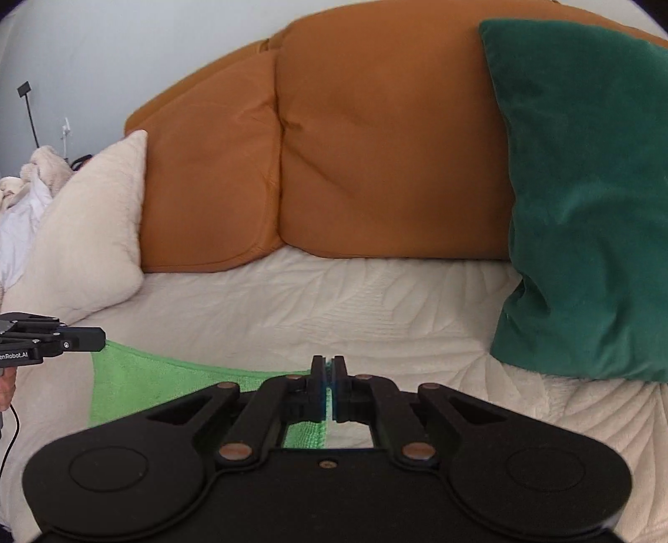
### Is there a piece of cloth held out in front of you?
Yes, a bright cloth is being held out in front of you.

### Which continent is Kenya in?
Kenya is in Africa.

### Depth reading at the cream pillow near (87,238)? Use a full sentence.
The z-distance from the camera to the cream pillow near (87,238) is 398 millimeters.

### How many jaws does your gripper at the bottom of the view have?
Your gripper has two jaws.

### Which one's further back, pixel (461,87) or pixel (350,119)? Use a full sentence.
Comparing pixel (461,87) with pixel (350,119), the object at greater depth is pixel (350,119).

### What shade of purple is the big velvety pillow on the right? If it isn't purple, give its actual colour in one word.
Green

